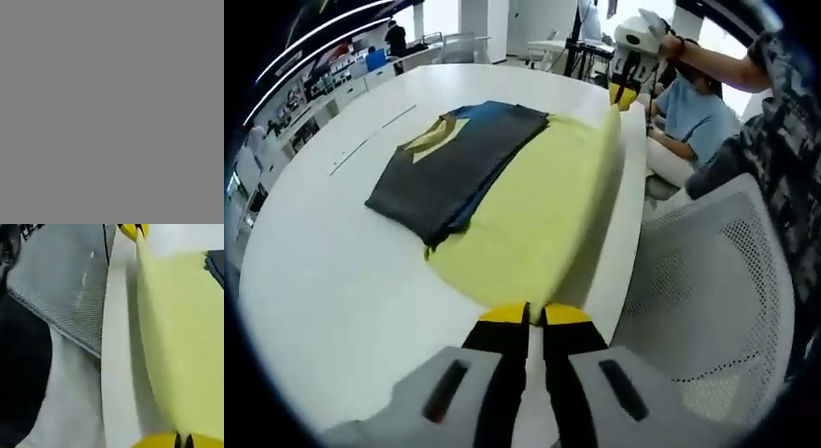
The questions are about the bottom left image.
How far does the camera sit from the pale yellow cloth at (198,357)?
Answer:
roughly 19.7 centimeters
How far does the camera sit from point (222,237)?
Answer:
roughly 34.8 centimeters
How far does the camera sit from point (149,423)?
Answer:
roughly 18.1 centimeters
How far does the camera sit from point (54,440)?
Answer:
roughly 23.3 centimeters
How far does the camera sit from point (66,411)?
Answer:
roughly 24.6 centimeters
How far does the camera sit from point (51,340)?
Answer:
roughly 25.0 centimeters
